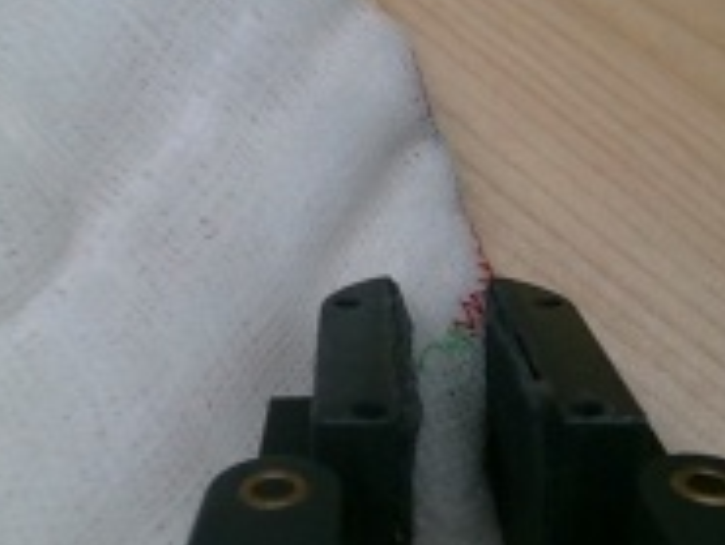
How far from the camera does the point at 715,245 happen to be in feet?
0.420

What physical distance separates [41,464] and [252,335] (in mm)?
26

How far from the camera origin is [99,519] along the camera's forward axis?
0.282ft

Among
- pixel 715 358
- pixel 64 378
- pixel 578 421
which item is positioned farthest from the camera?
pixel 715 358

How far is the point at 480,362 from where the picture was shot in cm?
9.5

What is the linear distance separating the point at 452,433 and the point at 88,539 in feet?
0.128

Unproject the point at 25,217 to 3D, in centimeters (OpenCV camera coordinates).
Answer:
(-3.8, -0.6, 9.7)

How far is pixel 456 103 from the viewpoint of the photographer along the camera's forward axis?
137mm

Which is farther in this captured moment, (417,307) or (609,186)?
(609,186)

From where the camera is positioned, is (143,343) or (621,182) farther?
(621,182)

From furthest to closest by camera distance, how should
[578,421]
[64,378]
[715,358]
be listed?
1. [715,358]
2. [64,378]
3. [578,421]

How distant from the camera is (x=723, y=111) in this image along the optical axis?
13.7 centimetres

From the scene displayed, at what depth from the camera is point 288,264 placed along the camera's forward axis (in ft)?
0.321

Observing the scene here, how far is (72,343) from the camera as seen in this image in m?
0.092

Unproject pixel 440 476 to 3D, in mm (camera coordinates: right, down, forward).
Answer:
(8, 21, 89)

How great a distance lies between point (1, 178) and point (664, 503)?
3.08 inches

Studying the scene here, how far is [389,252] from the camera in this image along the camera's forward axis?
10.1 cm

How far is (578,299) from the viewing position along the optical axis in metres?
0.124

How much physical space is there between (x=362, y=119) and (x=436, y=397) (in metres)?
0.038

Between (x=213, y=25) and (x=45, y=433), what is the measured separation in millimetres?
59

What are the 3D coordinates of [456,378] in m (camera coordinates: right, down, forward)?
(0.010, 0.012, 0.094)

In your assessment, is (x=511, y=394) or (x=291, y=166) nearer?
(x=511, y=394)
